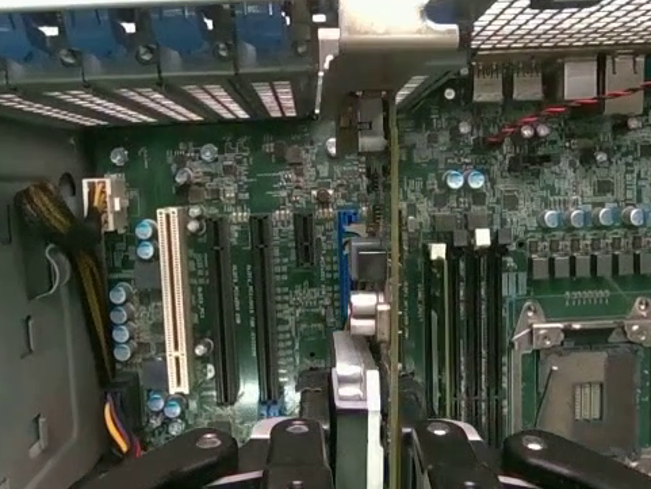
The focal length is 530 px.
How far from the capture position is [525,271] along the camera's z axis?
0.257 metres

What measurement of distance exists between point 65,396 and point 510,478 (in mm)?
193

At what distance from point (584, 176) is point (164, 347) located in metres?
0.217

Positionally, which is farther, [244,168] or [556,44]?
[244,168]

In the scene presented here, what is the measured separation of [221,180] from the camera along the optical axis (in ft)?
0.819

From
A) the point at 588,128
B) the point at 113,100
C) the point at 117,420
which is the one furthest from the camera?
the point at 588,128

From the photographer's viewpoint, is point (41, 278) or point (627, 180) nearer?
point (41, 278)

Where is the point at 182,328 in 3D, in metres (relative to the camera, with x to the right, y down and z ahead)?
(-0.065, 0.038, 0.244)

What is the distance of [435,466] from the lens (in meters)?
0.093

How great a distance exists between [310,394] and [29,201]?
0.394 feet

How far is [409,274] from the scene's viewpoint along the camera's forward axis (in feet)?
0.838

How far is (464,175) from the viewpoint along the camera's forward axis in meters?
0.250

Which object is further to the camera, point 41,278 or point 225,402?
point 225,402

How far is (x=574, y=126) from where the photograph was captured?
25.0 centimetres

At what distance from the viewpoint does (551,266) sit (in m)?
0.256

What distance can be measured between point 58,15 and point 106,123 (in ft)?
0.338

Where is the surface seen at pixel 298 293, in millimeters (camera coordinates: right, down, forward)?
(-13, 23, 256)

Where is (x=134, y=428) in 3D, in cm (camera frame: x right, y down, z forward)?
(-8.8, 8.5, 24.8)

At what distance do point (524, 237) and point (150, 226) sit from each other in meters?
0.176

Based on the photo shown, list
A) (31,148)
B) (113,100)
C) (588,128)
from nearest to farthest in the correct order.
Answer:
(113,100), (31,148), (588,128)

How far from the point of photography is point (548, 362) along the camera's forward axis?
0.261m

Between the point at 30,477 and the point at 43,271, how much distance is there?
7.6cm

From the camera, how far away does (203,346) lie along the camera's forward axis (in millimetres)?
249
